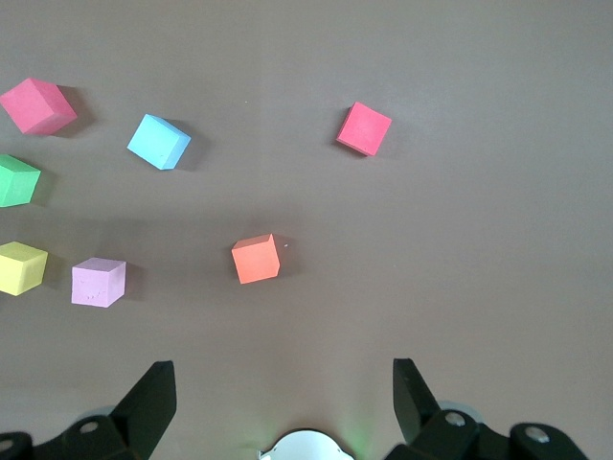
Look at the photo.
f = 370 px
what is distance between the spot at 445,16 and the spot at 308,281
I need it in cm.
Answer:
I'd say 48.5 centimeters.
what is distance between the spot at 429,207 and the spot at 390,50
I need it in cm.
Answer:
I'd say 26.4 centimeters.
what is distance between the spot at 531,223 and the spot at 103,95
I need it in cm.
Answer:
I'd say 75.3 centimeters.
Does the spot at 397,205 fall at a range of less than 100 centimeters from the camera? Reply YES or NO.
Answer:
YES
How far into the scene is the spot at 445,16, counting from the camera in cm?
Answer:
The spot at 445,16 sits about 57.5 centimeters away.
Please tell me the depth of the spot at 390,50 as seen from the camera. I need it in cm.
Answer:
Looks like 58.6 centimeters.
Tell me how far into the scene the spot at 103,95 sits, measured from the camera. I need it in cm.
Answer:
Around 60.0 centimeters.
Tell me the distance from the camera to the spot at 531,223. I need it in cm.
Answer:
64.1 centimeters, roughly.
